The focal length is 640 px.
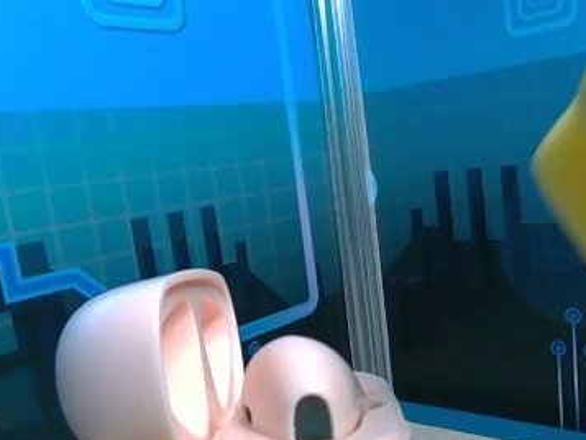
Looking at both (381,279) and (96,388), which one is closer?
(96,388)

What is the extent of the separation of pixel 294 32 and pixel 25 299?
1.485ft

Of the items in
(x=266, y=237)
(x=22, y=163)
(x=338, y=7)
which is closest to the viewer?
(x=22, y=163)

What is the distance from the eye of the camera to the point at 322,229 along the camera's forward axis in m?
0.826

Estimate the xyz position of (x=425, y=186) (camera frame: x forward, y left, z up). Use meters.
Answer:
(0.785, -0.164, 0.041)

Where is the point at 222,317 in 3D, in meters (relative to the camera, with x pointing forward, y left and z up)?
(0.088, 0.010, -0.013)

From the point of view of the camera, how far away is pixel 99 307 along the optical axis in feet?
0.224

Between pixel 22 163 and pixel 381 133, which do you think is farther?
pixel 381 133

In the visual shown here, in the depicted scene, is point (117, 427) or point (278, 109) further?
point (278, 109)

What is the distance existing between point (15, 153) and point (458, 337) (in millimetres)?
540

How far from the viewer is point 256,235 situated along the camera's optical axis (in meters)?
0.742

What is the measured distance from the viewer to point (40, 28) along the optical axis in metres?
0.569

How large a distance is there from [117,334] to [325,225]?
767mm

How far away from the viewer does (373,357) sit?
2.799ft

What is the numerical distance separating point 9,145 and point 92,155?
0.076 meters

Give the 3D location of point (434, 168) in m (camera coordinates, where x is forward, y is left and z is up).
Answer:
(0.775, -0.171, 0.062)

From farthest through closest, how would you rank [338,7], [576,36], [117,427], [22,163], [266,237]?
[338,7]
[266,237]
[576,36]
[22,163]
[117,427]

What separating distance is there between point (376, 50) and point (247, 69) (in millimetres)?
172

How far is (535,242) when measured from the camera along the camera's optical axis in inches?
27.63

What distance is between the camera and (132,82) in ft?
2.074

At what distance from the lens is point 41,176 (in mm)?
562

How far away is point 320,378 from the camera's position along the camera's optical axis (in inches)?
2.40

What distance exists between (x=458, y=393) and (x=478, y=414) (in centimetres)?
3.6
